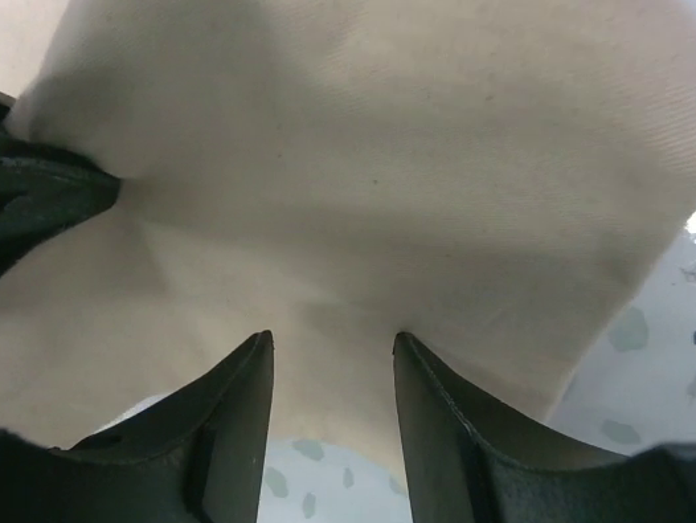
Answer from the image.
Which is nearer to us in this shot, the spot at 131,197 or the spot at 463,433?
Answer:
That would be the spot at 463,433.
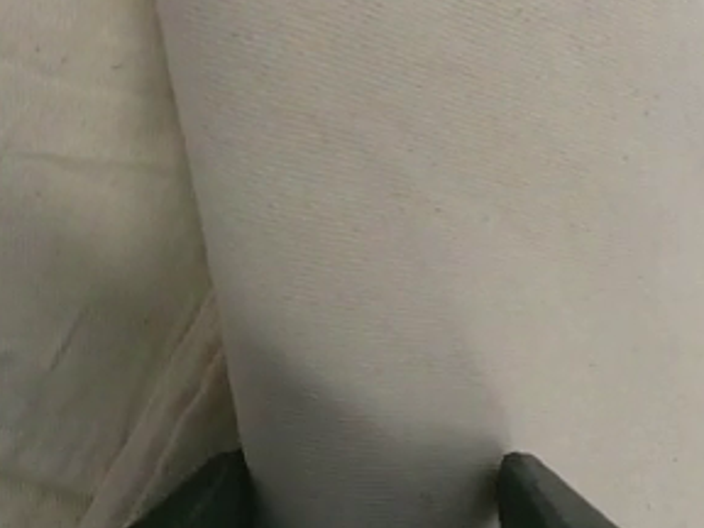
Which is nearer to us in this shot, the spot at 436,399 or the spot at 671,128?
Answer:
That would be the spot at 436,399.
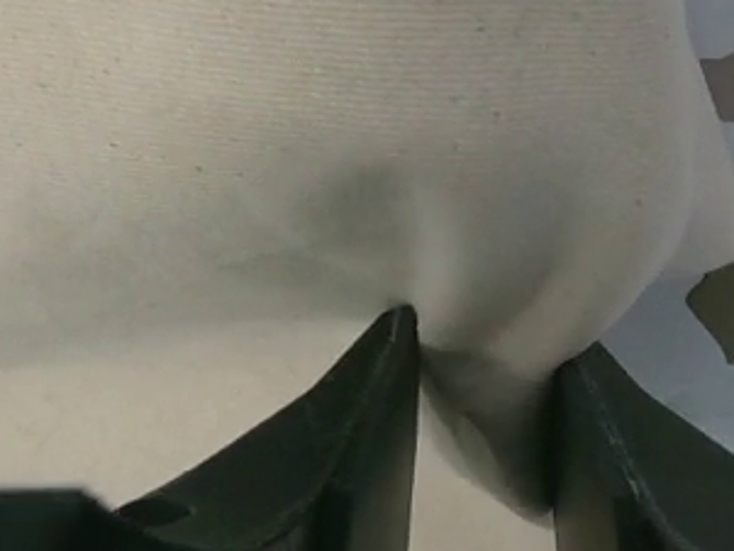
Which is nearer to us in this shot, the spot at 10,137 or the spot at 598,225?
Answer:
That would be the spot at 598,225.
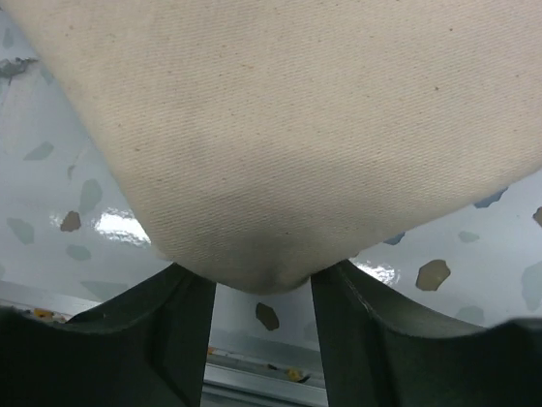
Which is nearer to us in this shot, the spot at 143,31 or the spot at 4,95?
Answer:
That would be the spot at 143,31.
